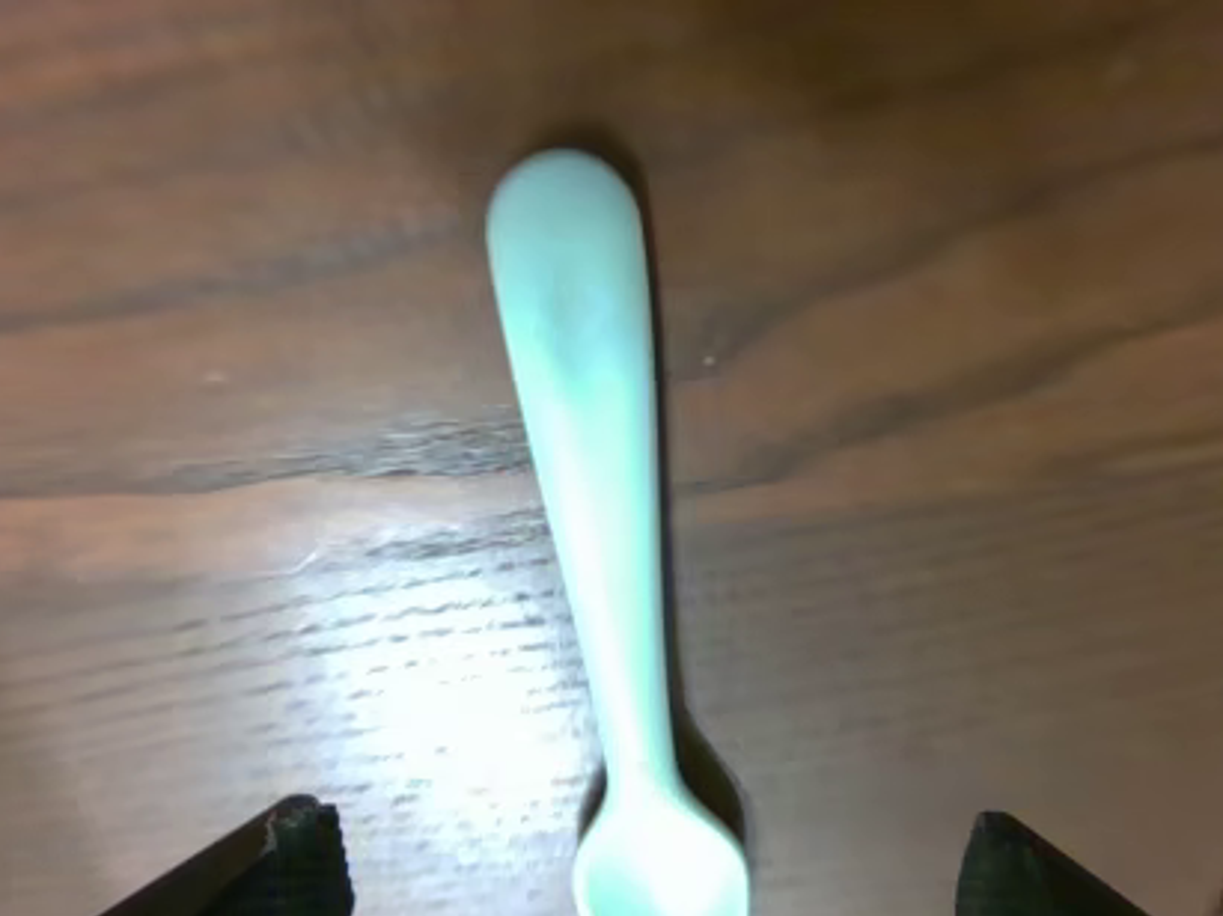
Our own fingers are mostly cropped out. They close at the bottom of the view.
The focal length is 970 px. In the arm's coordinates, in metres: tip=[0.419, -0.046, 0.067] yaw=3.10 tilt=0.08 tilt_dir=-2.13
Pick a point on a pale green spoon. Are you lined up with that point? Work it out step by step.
Pale green spoon: pixel (659, 858)
Spot straight below the gripper: (625, 599)
Gap right in the image ≈ 0.006 m
Gap up in the image ≈ -0.054 m
Image right, in the arm's axes = (cos(yaw), sin(yaw)) = (cos(3.10), sin(3.10)) = (-0.999, 0.042)
Image up, in the arm's axes = (-sin(yaw), cos(yaw)) = (-0.042, -0.999)
Move = gap right × image right + gap up × image up = 0.006 × (-0.999, 0.042) + (-0.054) × (-0.042, -0.999) = (-0.004, 0.054) m
New position = tip + move = (0.419, -0.046) + (-0.004, 0.054) = (0.415, 0.008) m
Distance to move = √((-0.004)² + 0.054²) = 0.054 m
Lined up (within 0.02 m)? 0.054 ≥ 0.02, so no
